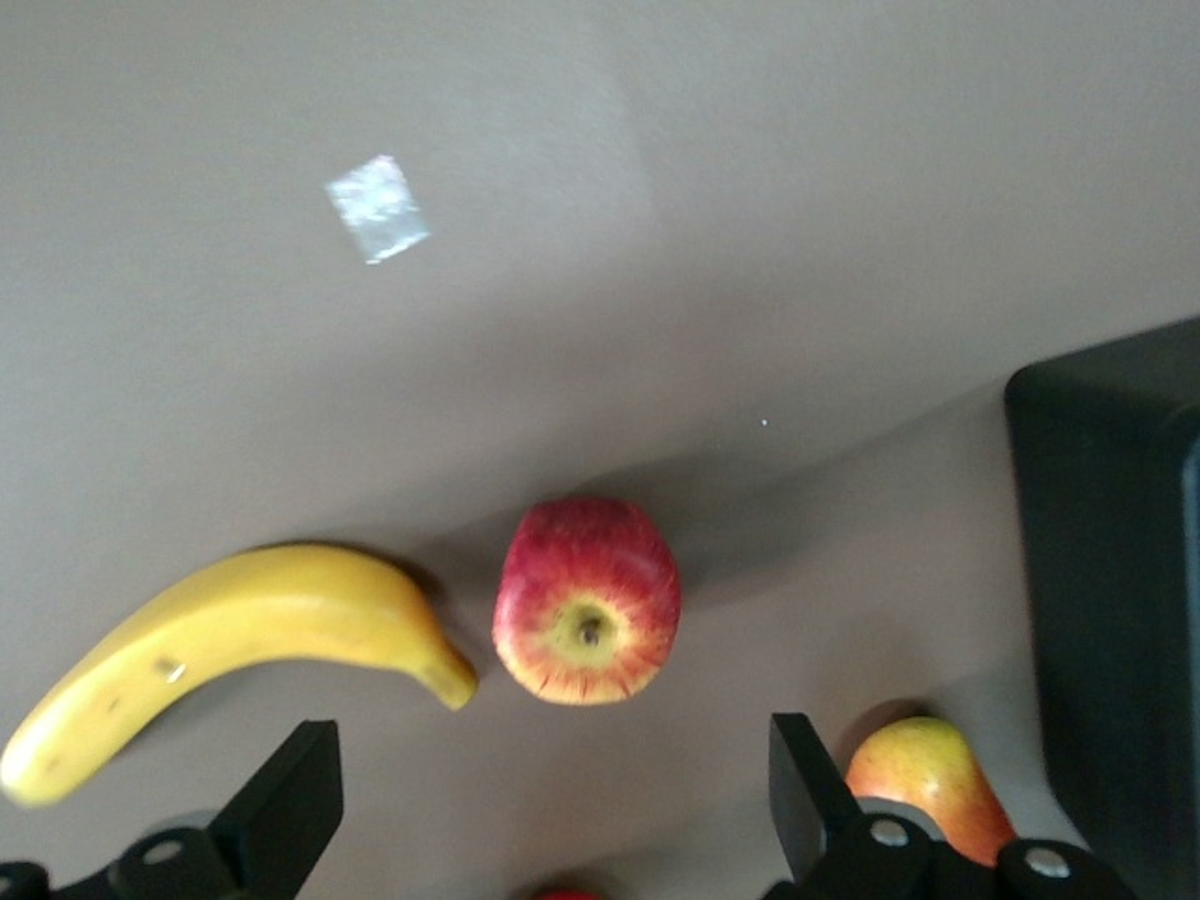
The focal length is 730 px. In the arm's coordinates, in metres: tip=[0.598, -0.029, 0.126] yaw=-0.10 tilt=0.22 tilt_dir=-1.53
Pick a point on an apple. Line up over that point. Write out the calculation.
Apple: at (589, 600)
Where the gripper would land: (565, 585)
Gap right in the picture: about 0.008 m
Gap up in the picture: about -0.007 m
Picture right, in the arm's axes = (cos(yaw), sin(yaw)) = (cos(-0.10), sin(-0.10)) = (0.995, -0.100)
Picture up, in the arm's axes = (-sin(yaw), cos(yaw)) = (0.100, 0.995)
Move = gap right * picture right + gap up * picture up = 0.008 * (0.995, -0.100) + (-0.007) * (0.100, 0.995) = (0.007, -0.008) m
Target = tip + move = (0.598, -0.029) + (0.007, -0.008) = (0.605, -0.037) m
Distance to move = sqrt(0.007^2 + (-0.008)^2) = 0.011 m
Lined up before the move (within 0.02 m)? 0.011 < 0.02, so yes
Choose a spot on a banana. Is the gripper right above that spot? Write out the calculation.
Banana: at (293, 600)
Where the gripper would land: (565, 585)
Gap right in the picture: about -0.099 m
Gap up in the picture: about -0.016 m
Picture right, in the arm's axes = (cos(yaw), sin(yaw)) = (cos(-0.10), sin(-0.10)) = (0.995, -0.100)
Picture up, in the arm's axes = (-sin(yaw), cos(yaw)) = (0.100, 0.995)
Move = gap right * picture right + gap up * picture up = -0.099 * (0.995, -0.100) + (-0.016) * (0.100, 0.995) = (-0.100, -0.006) m
Target = tip + move = (0.598, -0.029) + (-0.100, -0.006) = (0.498, -0.035) m
Distance to move = sqrt((-0.100)^2 + (-0.006)^2) = 0.100 m
Lined up (within 0.02 m)? 0.100 >= 0.02, so no
